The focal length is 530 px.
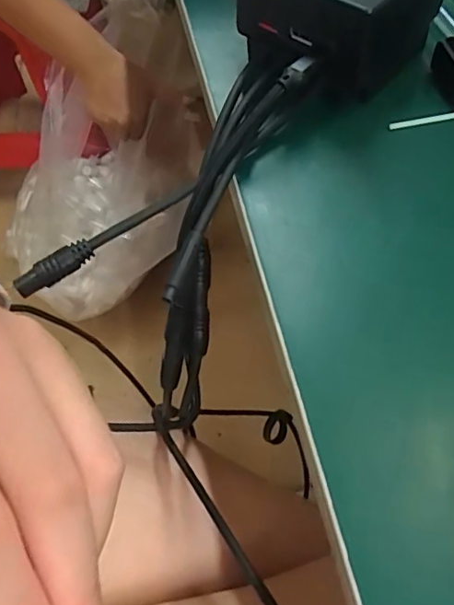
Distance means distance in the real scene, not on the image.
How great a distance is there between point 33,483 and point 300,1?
219 mm

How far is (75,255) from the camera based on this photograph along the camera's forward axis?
0.724 ft

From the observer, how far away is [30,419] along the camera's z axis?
0.432 feet

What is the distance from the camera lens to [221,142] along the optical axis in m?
0.23

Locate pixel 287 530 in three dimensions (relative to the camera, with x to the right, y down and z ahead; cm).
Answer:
(4.0, 14.9, 35.2)

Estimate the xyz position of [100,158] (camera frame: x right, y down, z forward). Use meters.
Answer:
(-0.249, -0.286, 1.048)

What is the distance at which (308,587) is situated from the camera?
0.31 meters

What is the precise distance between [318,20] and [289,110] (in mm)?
40

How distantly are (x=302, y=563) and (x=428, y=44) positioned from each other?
307 millimetres

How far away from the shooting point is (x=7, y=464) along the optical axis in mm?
123

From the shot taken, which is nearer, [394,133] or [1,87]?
[394,133]

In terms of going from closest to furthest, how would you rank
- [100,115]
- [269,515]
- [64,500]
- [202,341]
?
[64,500] → [202,341] → [269,515] → [100,115]

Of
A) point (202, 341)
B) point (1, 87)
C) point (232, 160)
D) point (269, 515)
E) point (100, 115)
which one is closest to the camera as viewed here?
point (232, 160)

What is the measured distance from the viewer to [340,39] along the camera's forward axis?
229 millimetres

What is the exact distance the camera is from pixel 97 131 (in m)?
1.00

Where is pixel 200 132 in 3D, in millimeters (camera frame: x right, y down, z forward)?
(-41, -268, 820)

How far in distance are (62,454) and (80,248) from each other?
0.358ft

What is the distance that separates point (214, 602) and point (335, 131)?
26.2 centimetres

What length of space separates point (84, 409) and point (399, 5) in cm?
21.0

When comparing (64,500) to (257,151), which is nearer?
(64,500)

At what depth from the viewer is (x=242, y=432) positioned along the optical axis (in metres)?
0.58

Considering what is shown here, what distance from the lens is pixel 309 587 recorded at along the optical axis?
31.0 centimetres
